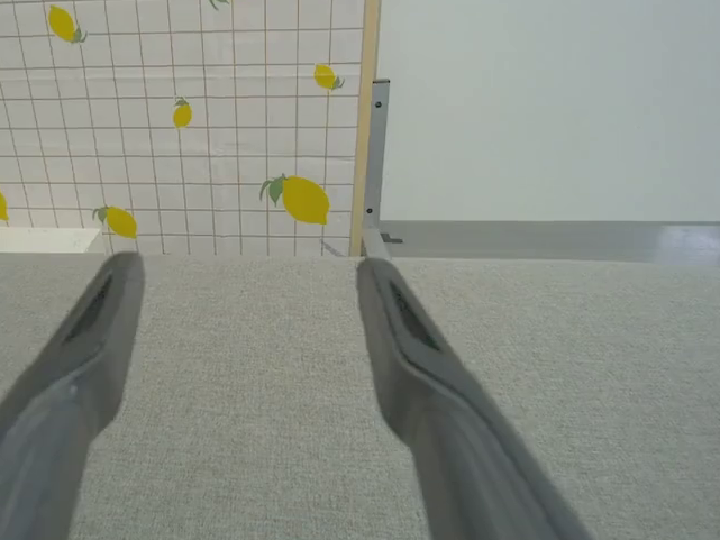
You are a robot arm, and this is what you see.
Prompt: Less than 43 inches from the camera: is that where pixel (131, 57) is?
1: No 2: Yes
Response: 2: Yes

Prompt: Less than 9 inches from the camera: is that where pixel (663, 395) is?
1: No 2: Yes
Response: 1: No

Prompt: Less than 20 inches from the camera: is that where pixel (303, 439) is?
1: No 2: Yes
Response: 2: Yes

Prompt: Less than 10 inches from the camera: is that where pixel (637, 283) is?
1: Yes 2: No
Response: 2: No

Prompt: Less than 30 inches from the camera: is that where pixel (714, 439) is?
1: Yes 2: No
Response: 1: Yes

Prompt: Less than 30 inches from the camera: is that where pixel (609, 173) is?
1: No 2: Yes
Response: 1: No

